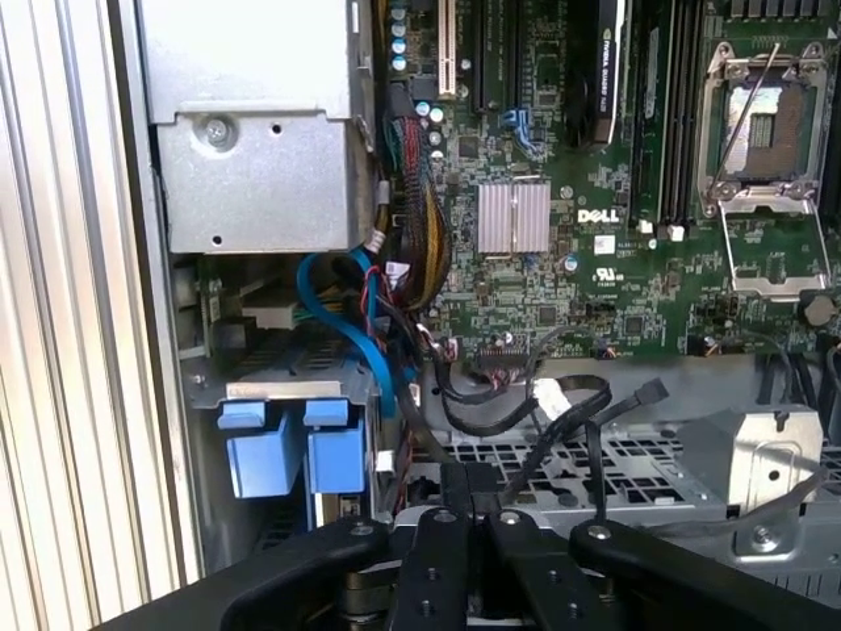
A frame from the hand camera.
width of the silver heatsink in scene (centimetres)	4.2
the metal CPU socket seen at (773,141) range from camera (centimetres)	31.6
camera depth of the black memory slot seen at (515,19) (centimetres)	29.6
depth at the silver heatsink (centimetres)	31.5
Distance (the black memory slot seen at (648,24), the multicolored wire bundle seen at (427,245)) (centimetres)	18.7
